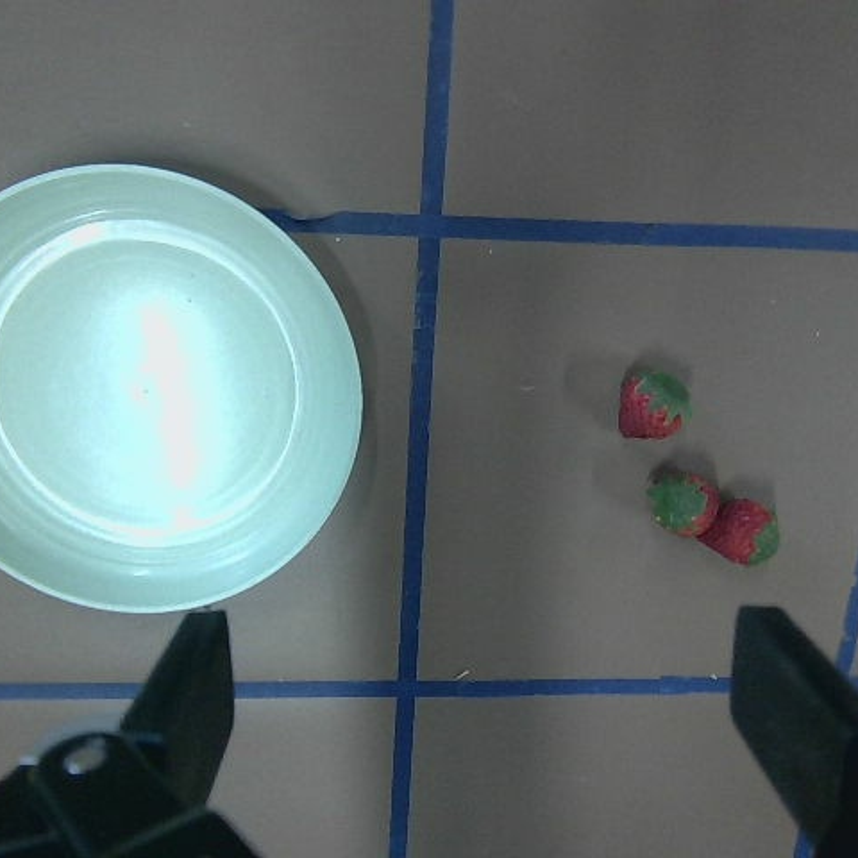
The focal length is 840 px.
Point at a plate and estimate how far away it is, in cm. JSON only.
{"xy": [129, 385], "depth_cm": 37.5}
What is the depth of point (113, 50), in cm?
34.1
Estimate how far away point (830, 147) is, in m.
0.372
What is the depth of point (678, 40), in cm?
35.4
